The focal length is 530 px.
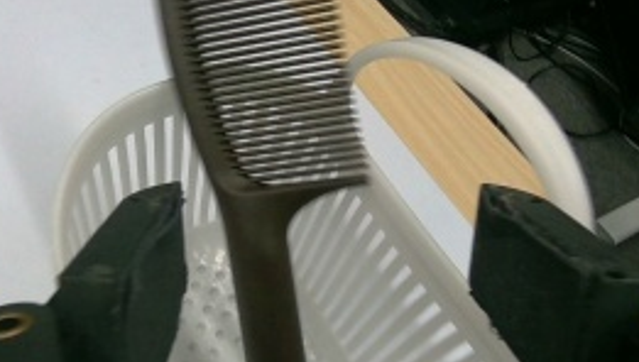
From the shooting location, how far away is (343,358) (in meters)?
0.207

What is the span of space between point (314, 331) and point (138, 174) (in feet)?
0.309

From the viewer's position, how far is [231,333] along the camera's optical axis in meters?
0.208

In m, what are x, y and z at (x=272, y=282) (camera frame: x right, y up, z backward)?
(-0.007, -0.015, -0.079)

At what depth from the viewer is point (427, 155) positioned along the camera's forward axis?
32.0 centimetres

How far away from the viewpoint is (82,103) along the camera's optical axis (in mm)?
262

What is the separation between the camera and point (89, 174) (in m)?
0.144

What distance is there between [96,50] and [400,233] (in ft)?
0.699

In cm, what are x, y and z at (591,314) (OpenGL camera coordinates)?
(3.5, -1.7, -7.1)

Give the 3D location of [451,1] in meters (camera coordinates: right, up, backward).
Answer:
(0.360, 0.493, -1.490)

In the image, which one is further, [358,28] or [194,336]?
[358,28]

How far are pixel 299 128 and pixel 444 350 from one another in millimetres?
100

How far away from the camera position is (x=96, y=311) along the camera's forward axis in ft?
0.206

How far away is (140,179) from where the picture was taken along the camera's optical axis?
175mm

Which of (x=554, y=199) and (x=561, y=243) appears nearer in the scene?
(x=561, y=243)

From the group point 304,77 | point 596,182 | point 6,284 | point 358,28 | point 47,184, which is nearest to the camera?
point 304,77

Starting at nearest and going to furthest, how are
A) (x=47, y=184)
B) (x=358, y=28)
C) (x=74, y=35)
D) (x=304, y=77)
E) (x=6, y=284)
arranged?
(x=304, y=77) < (x=6, y=284) < (x=47, y=184) < (x=74, y=35) < (x=358, y=28)

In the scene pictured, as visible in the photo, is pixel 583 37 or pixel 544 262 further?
pixel 583 37

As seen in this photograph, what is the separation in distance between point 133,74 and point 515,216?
246 mm

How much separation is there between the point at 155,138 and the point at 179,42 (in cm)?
8.7

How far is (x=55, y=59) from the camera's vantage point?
0.901 feet

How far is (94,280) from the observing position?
0.064 meters

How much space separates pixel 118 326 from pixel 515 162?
1.090 ft
